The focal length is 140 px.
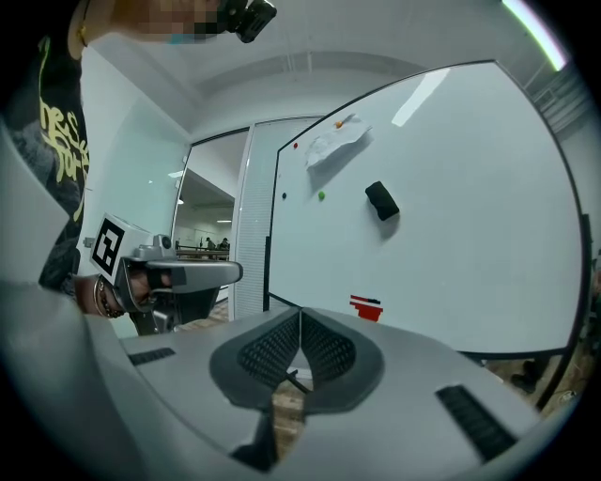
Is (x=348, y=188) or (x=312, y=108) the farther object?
(x=312, y=108)

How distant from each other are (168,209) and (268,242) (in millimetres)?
1187

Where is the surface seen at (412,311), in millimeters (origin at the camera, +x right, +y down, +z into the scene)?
(253, 163, 240)

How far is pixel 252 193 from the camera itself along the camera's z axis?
39.32 inches

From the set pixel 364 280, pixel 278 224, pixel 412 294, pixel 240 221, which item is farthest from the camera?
pixel 240 221

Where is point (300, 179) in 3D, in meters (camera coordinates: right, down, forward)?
(0.013, -0.248, 0.581)

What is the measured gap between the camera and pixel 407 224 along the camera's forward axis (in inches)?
10.89

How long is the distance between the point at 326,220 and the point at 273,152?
2.920ft

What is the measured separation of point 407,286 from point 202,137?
196.3 centimetres

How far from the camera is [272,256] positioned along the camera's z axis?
26.35 inches

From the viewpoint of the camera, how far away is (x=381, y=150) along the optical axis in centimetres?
32.9

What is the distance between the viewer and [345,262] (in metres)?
0.389

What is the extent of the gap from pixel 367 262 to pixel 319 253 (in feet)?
0.539

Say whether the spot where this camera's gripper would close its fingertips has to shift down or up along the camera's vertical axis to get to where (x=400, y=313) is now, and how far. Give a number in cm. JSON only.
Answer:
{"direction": "down", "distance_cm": 12.1}

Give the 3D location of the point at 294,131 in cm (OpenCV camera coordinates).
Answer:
(-3.1, -89.6, 103.4)

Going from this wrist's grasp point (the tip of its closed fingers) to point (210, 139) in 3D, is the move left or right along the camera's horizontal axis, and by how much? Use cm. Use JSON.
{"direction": "left", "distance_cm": 92.2}

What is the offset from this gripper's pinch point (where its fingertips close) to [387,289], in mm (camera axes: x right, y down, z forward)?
(220, 71, 185)

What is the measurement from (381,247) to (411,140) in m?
0.297

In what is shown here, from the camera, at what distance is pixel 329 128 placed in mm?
486

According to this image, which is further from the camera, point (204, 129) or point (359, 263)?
point (204, 129)

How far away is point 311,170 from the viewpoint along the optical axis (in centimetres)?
54.0

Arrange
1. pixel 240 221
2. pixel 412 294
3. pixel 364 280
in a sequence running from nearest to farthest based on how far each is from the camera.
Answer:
1. pixel 412 294
2. pixel 364 280
3. pixel 240 221

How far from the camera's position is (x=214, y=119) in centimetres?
113.5

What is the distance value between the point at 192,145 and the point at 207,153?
213 millimetres

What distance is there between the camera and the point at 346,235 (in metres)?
0.397

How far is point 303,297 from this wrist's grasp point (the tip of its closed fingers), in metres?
0.417

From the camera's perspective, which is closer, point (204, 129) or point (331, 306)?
point (331, 306)
